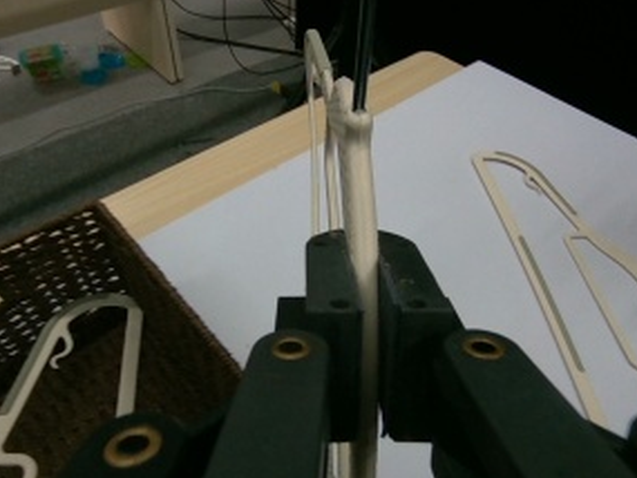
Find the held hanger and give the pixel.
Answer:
(358, 246)

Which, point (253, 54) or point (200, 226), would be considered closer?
point (200, 226)

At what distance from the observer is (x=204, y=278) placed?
0.449 m

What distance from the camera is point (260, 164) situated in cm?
58.7

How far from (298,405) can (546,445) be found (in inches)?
1.13

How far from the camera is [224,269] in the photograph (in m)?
0.457

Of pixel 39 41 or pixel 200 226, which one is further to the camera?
pixel 39 41

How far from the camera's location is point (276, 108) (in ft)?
5.844

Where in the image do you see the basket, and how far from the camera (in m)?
[68,260], 0.358 m

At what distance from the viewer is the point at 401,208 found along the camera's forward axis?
0.520 metres

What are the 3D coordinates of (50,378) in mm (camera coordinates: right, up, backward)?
(-208, -108, -374)

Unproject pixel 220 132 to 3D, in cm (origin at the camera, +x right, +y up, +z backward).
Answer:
(-34.2, 36.9, -168.3)

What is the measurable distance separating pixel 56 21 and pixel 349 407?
1712 millimetres

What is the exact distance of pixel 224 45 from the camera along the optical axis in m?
2.058

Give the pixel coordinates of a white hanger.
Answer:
(5,423)

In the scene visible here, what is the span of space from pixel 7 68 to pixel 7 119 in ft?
1.187

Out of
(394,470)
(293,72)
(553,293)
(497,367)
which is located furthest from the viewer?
(293,72)

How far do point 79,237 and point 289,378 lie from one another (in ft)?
1.101

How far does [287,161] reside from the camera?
56.4 centimetres

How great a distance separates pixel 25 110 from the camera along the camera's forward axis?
5.651ft
